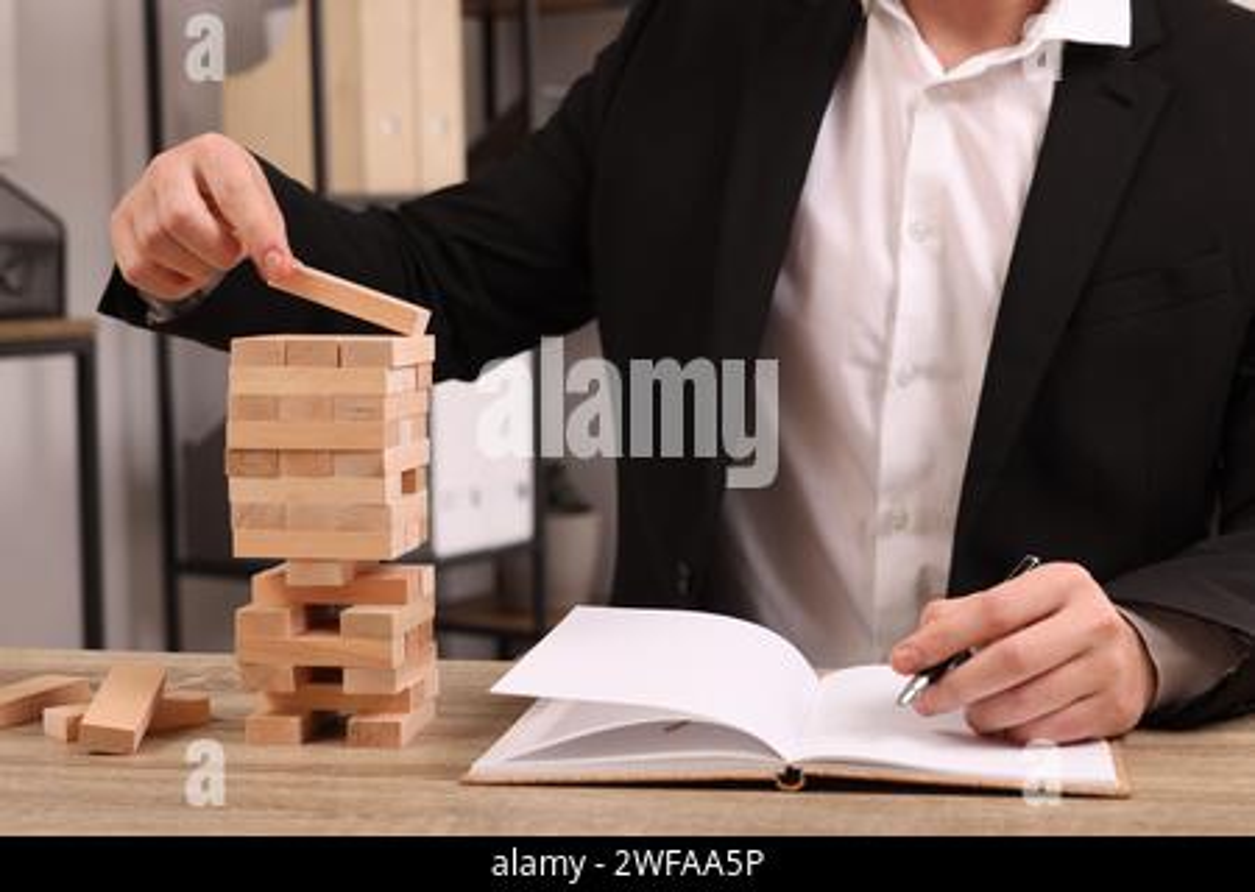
Input: Estimate the jenga tower's real width, not how big it looks in the image. (in meters)
Output: roughly 0.09 m
Input: The open notebook — how long is it? (in meters)
Output: roughly 0.29 m
Input: how long is the thing, the jenga tower
(in meters)
Output: roughly 0.19 m
